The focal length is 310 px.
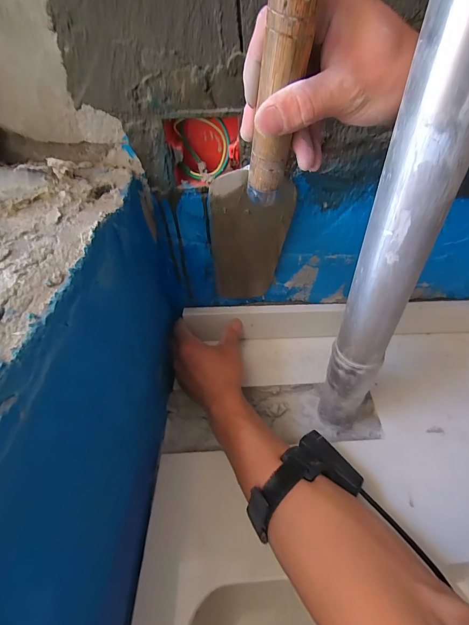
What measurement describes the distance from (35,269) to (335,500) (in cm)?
28.1

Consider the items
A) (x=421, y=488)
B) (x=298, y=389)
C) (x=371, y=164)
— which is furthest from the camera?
(x=298, y=389)

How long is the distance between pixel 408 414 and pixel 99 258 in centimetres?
41.5

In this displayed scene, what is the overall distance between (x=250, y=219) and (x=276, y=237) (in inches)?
1.70

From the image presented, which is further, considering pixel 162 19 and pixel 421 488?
pixel 421 488

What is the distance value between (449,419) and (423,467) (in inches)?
3.12

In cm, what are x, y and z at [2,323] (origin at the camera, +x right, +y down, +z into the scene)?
(-12.6, 0.3, 18.8)

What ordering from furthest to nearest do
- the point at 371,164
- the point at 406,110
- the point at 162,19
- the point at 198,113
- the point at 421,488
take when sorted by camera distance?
the point at 421,488 > the point at 371,164 > the point at 198,113 > the point at 162,19 > the point at 406,110

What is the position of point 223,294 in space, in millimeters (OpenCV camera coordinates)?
(-14, -30, 464)

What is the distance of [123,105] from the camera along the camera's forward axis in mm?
292

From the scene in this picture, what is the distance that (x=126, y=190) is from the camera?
0.314m

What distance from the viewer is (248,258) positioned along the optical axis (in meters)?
0.405

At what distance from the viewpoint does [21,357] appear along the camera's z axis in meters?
0.180

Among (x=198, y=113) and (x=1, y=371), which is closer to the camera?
(x=1, y=371)

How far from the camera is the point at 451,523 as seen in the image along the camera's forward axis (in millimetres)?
336

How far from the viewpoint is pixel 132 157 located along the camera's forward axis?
0.327m

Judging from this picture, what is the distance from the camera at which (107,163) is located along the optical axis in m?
0.334

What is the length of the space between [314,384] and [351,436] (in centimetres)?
8.2

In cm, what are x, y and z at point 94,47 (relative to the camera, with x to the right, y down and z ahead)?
(-12.1, -23.3, 26.0)

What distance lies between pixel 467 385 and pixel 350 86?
450 millimetres

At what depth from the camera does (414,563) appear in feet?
0.747

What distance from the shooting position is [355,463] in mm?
378

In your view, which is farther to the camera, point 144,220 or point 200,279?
point 200,279
